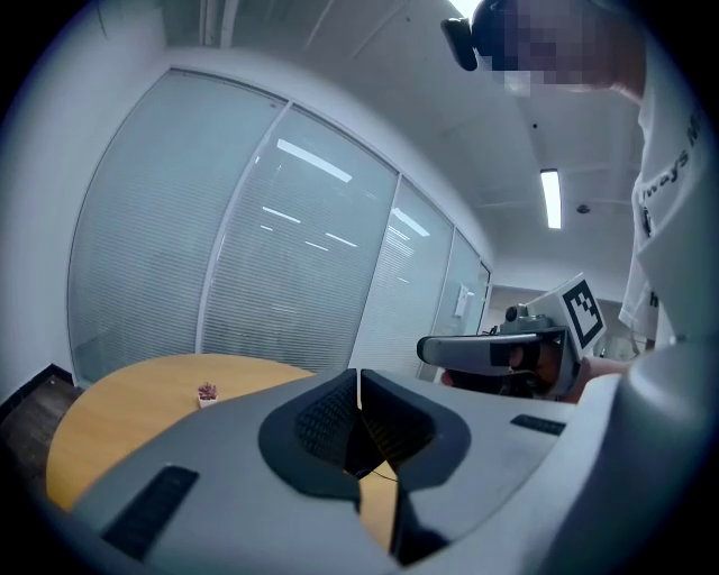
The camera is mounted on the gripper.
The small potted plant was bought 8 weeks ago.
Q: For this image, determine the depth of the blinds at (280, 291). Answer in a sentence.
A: Along the camera's viewing axis, the blinds at (280, 291) is 1.03 metres out.
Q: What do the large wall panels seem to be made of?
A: Glass in metal frames
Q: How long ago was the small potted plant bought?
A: The small potted plant was bought 8 weeks ago.
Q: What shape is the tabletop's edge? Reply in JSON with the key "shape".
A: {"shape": "rounded"}
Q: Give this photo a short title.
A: Gripper View of an Office Room
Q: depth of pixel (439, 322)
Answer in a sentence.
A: From where the picture was taken, pixel (439, 322) is about 2.11 metres away.
